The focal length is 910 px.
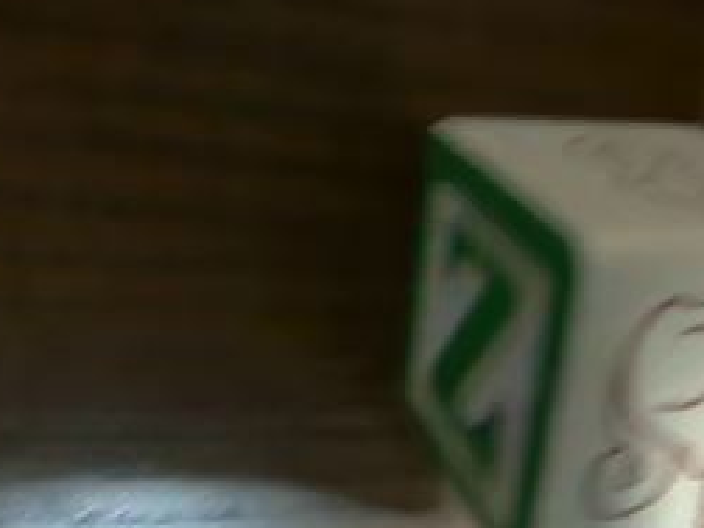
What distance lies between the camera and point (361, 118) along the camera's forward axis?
81 mm

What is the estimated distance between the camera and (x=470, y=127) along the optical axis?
0.078 m

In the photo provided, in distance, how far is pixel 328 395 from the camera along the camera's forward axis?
9.3cm

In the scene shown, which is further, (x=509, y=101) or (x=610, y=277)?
(x=509, y=101)

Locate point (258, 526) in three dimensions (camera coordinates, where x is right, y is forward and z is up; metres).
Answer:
(-0.009, 0.097, -0.027)

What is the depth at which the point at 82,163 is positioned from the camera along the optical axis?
7.7 centimetres

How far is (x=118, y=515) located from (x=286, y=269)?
29 mm

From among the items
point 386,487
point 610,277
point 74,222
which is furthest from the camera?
point 386,487

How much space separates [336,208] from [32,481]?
37mm

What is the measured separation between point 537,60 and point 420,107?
0.012 metres

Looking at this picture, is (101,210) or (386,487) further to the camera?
(386,487)

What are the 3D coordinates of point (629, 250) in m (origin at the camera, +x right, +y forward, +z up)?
(0.018, 0.058, 0.001)

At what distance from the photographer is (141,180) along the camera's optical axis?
79 mm

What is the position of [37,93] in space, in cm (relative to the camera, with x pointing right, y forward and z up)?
(-2.3, 7.4, 1.3)

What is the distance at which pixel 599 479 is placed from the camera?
2.56 inches

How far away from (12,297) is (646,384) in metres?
0.052

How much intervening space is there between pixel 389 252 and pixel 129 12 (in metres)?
0.031

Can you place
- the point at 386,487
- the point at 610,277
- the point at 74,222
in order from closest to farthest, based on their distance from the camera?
the point at 610,277 < the point at 74,222 < the point at 386,487

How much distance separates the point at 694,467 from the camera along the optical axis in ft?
0.219

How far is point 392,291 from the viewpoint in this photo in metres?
0.090

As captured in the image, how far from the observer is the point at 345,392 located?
93 millimetres

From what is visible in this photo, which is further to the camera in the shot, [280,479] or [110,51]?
[280,479]
